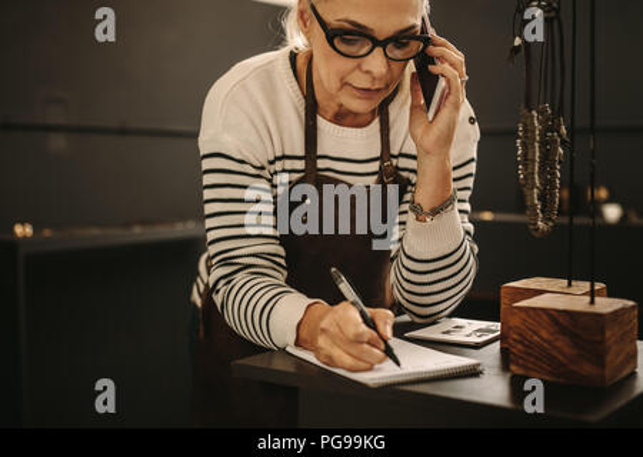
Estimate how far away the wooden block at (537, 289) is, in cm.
117.7
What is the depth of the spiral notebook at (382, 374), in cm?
102.2
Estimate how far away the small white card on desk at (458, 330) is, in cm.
129.5
